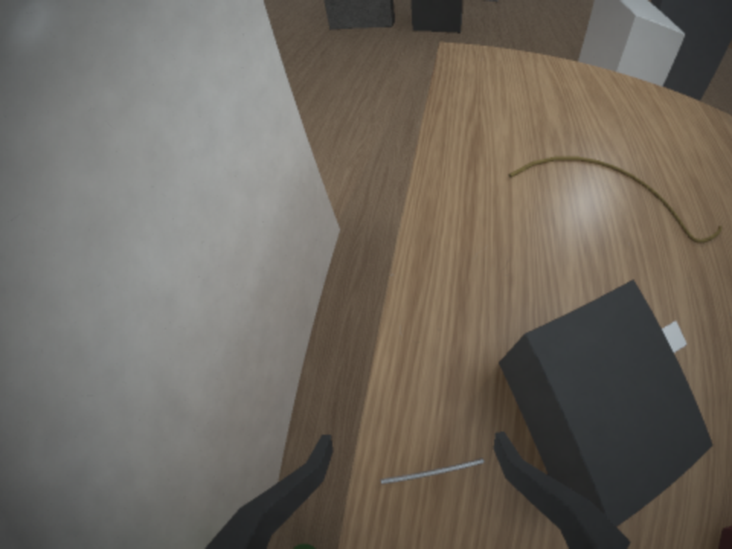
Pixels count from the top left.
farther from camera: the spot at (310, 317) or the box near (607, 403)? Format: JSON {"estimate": "spot at (310, 317)"}
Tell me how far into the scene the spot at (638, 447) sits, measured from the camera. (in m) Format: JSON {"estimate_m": 0.137}
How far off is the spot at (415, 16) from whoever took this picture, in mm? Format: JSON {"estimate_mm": 1795}
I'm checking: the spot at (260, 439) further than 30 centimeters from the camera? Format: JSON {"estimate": true}
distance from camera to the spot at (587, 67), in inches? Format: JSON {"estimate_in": 17.2}
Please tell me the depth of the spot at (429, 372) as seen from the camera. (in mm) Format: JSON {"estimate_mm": 262}
